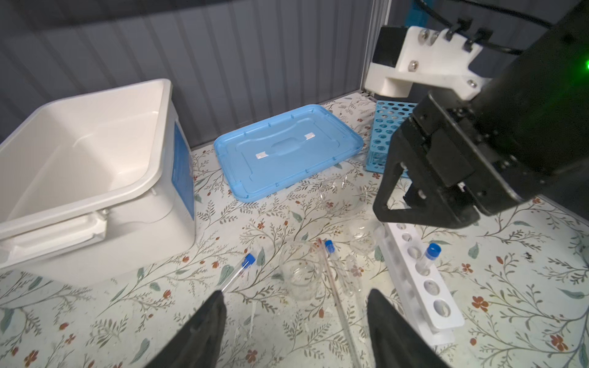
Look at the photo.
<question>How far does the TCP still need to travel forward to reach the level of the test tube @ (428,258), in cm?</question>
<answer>12.9</answer>
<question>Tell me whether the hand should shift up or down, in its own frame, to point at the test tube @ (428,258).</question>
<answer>down</answer>
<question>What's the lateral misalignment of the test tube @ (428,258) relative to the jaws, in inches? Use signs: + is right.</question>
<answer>6.7</answer>
